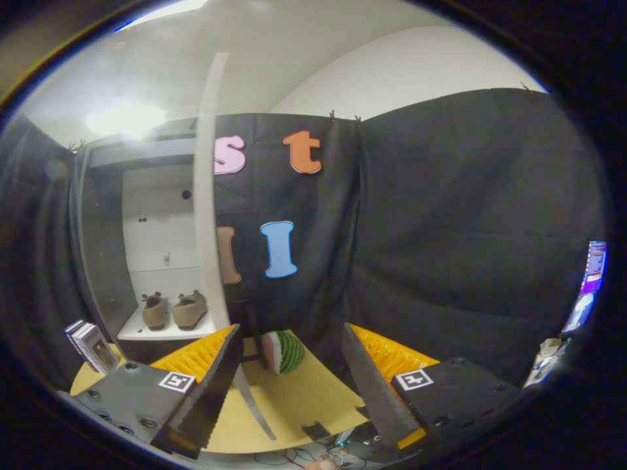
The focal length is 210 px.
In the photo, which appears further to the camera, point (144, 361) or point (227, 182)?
point (227, 182)

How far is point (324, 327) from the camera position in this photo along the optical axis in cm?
114.1

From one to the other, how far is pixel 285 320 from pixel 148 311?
0.71 meters

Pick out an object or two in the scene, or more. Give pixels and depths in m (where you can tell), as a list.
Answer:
- lit screen (589,286)
- shoe cabinet (162,241): 0.647 m
- cabinet door (207,194)
- tabletop (293,401): 0.491 m

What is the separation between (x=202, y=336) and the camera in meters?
0.47

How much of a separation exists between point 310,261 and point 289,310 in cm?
30.9

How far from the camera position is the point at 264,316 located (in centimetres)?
97.5

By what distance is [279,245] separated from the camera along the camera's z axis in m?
0.97

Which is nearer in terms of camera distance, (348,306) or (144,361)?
(144,361)

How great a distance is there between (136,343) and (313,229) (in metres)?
0.95

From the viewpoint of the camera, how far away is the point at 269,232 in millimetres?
949

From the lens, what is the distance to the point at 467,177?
1.851 ft

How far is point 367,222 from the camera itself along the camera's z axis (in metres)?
1.02

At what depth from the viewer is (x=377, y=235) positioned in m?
0.96

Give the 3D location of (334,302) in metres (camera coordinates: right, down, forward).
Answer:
(0.123, 0.433, 1.144)

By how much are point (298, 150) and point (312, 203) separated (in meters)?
0.31

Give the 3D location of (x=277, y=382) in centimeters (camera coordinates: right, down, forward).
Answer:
(-11.9, 61.7, 59.3)
